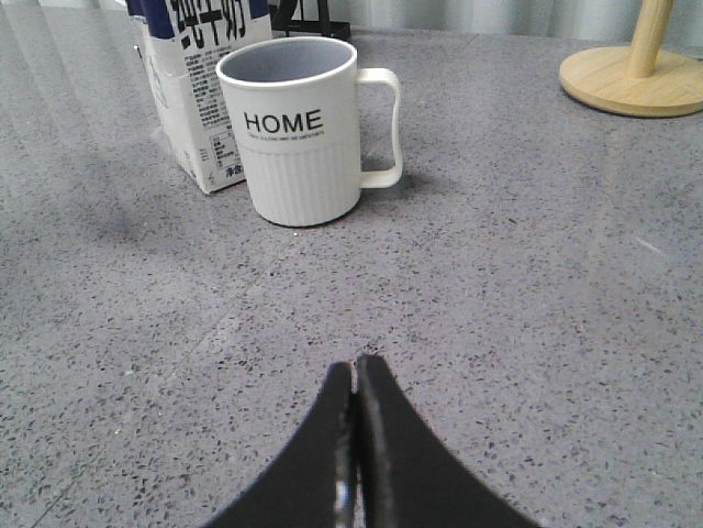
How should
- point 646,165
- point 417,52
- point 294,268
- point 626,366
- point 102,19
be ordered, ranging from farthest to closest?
point 102,19 > point 417,52 > point 646,165 > point 294,268 > point 626,366

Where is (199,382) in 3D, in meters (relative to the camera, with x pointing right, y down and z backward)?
(-0.073, 0.060, -0.250)

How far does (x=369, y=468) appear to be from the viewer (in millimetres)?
89

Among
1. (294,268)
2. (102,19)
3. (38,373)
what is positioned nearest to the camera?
(38,373)

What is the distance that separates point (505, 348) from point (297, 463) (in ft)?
0.634

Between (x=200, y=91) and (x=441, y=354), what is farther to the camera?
(x=200, y=91)

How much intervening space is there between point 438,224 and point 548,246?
66mm

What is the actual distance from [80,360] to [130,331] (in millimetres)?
26

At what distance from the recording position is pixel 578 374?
23.7 cm

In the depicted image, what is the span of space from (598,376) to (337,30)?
1.696 ft

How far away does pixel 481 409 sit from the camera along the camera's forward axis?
0.743ft

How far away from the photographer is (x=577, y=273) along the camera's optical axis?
0.947 feet

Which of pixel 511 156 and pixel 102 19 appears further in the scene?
pixel 102 19

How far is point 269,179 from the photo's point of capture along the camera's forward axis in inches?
12.49

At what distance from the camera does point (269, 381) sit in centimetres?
24.7

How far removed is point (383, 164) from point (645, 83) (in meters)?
0.227

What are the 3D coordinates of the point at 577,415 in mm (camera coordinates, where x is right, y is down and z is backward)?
(90, 66, -221)

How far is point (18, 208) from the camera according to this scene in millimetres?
397

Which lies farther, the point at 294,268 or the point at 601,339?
the point at 294,268

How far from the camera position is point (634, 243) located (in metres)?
0.305

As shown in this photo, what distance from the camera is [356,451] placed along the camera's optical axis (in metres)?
0.089

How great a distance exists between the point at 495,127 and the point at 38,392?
0.358m

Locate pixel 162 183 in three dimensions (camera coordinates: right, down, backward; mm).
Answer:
(-147, -53, -409)
